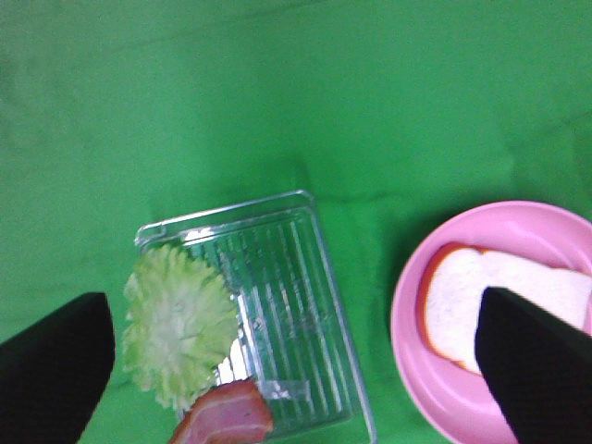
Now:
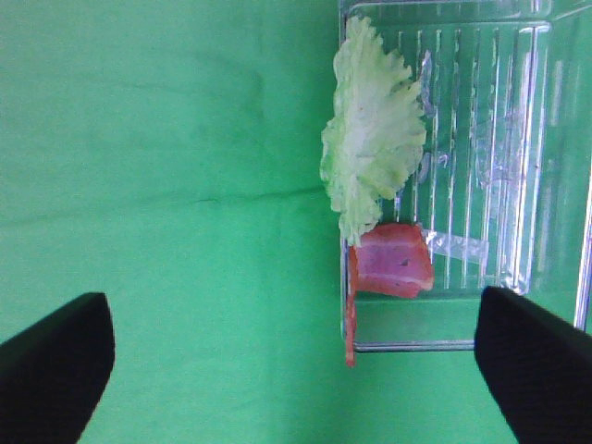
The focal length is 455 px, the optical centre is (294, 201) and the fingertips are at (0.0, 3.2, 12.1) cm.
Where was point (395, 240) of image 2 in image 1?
[237, 396]
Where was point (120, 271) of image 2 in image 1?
out of view
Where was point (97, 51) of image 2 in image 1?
out of view
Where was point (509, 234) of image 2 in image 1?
[320, 370]
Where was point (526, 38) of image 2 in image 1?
[288, 229]
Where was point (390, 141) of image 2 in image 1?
[211, 320]
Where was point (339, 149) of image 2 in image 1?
[143, 344]
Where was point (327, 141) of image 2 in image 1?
[127, 344]
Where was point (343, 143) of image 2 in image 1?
[150, 338]
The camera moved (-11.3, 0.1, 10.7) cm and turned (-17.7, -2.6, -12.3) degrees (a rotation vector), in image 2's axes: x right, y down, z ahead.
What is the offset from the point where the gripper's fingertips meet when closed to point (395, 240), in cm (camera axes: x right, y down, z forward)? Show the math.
In image 1: (237, 396)
Lens distortion: small
Without the rotation = (237, 396) rotated by (17.7, 2.6, 12.3) degrees = (239, 232)
Shift in x = 239 - 395 = -156 px
Pixels from centre = 239 - 294 = -55 px
Depth = (focal length * move right - pixels from centre * move ahead) / shift = (455 * (-11.3) - (-55) * 10.7) / (-156) = (-5141.5 - (-588.5)) / (-156) = -4553 / (-156) = 29.2 cm
Right of the camera = (x - centre x) * depth / focal length = (395 - 294) * 29.2 / 455 = 6.5 cm
Down from the camera = (y - centre y) * depth / focal length = (240 - 201) * 29.2 / 455 = 2.5 cm
Offset = (right, down, depth) - fingertips = (6.5, 2.5, 29.2) - (0.0, 3.2, 12.1) = (6.5, -0.7, 17.1) cm
Between the fingers? no
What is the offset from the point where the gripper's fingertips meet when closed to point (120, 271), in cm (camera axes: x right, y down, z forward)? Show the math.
In image 1: out of view, so can't triangulate
Depth by eye ~ 30.0 cm
Right of the camera ~ -11.3 cm
Down from the camera ~ 4.6 cm
Offset = (right, down, depth) - fingertips = (-11.3, 4.6, 30.0) - (0.0, 3.2, 12.1) = (-11.3, 1.4, 17.9) cm
Between the fingers? no
